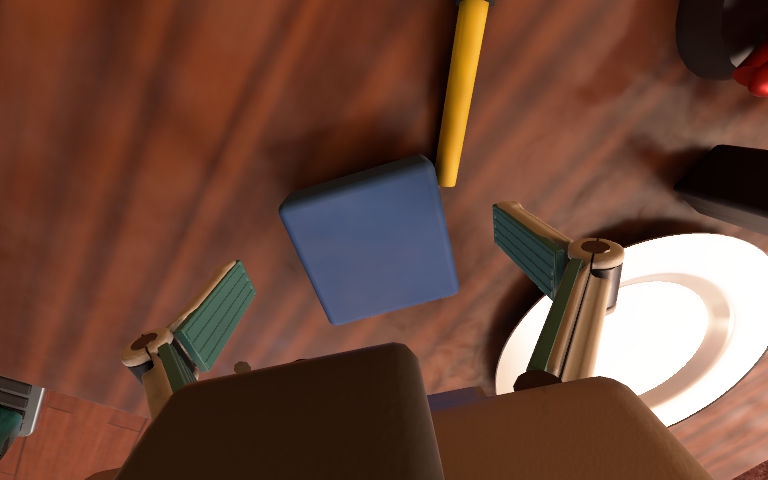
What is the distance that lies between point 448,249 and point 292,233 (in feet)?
0.333

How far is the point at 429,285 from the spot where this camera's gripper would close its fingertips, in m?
0.060

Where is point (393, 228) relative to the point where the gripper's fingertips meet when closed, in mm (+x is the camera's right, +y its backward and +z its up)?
(15, -16, 13)

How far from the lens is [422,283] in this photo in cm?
20.7

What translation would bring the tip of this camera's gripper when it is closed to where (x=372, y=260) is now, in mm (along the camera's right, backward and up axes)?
(1, -25, -8)

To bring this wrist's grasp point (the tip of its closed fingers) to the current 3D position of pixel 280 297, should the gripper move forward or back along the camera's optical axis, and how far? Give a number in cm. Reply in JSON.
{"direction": "forward", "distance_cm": 7.4}

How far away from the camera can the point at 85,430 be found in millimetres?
1428

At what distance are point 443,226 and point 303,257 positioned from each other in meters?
0.093

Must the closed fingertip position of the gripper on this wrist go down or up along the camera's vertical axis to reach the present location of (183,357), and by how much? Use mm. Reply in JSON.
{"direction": "down", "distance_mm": 42}

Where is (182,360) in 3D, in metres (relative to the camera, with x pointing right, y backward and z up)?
(-0.077, -0.114, -0.046)

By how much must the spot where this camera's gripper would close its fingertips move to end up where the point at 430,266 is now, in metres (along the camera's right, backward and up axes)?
(0.040, -0.029, -0.012)

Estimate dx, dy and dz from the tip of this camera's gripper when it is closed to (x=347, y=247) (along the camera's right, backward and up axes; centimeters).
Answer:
(-1.5, -2.0, 0.1)

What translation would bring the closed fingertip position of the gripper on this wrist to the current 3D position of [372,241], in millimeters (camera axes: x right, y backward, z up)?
(1, -19, 5)

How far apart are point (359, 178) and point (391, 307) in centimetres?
9.4

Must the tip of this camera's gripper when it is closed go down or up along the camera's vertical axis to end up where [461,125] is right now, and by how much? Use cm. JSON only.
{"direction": "up", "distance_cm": 7.6}

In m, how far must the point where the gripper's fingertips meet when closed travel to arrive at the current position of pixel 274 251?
0.094

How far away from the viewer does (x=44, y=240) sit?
0.215m

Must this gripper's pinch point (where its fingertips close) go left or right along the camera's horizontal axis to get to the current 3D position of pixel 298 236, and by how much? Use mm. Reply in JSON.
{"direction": "left", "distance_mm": 45}

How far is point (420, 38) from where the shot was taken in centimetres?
17.6

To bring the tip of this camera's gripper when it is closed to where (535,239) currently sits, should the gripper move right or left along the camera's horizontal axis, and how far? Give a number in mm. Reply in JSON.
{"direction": "right", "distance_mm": 72}
